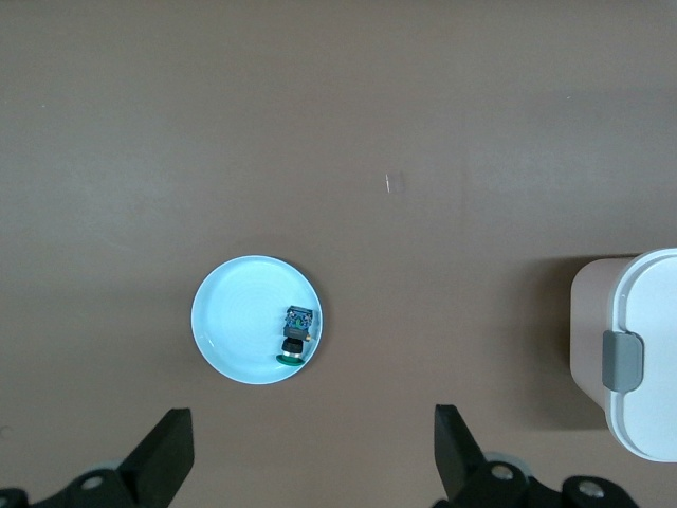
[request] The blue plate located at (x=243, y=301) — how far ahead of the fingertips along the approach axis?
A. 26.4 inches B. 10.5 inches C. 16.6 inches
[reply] C.
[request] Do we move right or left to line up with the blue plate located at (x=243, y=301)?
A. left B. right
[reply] A.
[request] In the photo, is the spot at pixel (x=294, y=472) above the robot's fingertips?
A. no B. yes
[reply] A.
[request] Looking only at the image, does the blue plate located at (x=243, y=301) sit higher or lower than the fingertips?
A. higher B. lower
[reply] A.
